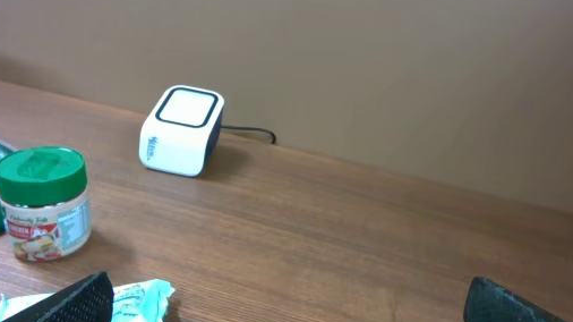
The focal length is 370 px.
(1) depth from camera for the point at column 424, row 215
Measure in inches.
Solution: 20.1
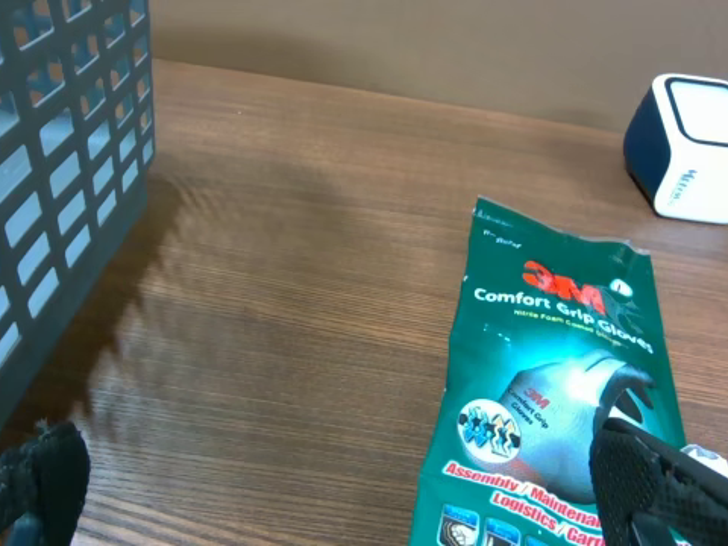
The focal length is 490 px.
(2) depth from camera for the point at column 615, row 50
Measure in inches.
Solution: 20.9
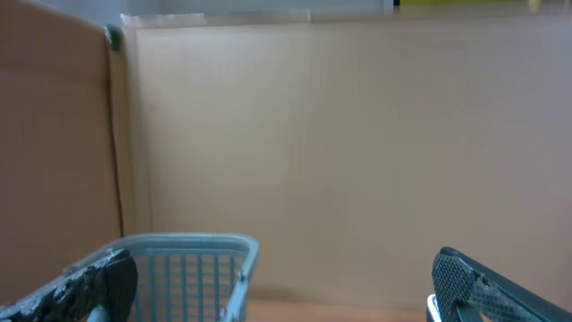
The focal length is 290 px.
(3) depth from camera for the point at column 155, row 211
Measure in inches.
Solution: 33.6
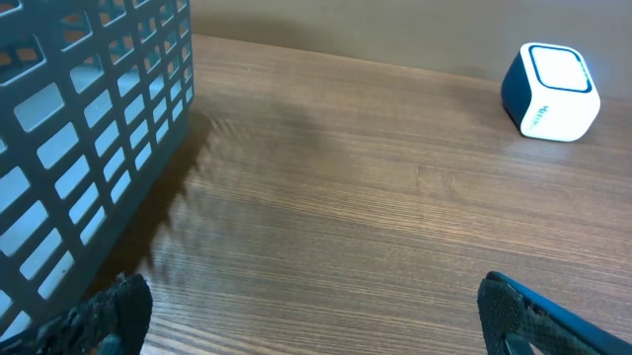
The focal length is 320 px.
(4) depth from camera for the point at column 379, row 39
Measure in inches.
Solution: 21.9
